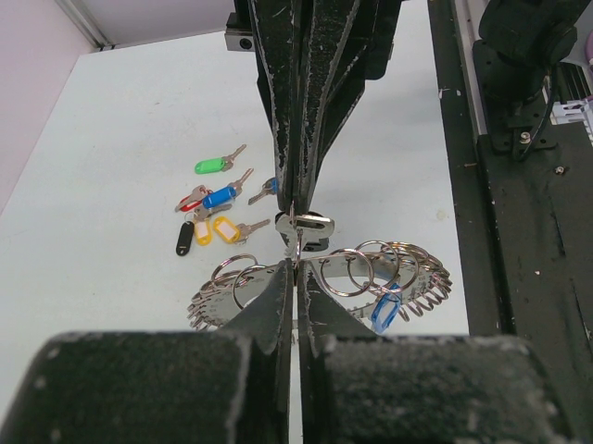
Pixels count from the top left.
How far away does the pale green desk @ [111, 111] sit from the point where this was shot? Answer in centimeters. Somewhere near 64.8 cm.
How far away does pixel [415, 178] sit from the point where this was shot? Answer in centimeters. Somewhere near 45.4 cm.
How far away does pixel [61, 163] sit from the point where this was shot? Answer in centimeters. Somewhere near 61.6 cm.
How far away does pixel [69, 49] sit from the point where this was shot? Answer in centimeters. Somewhere near 73.7 cm.
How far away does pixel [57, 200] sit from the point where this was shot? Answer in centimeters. Somewhere near 57.8 cm.
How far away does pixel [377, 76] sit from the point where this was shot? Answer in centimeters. Somewhere near 17.7 cm.
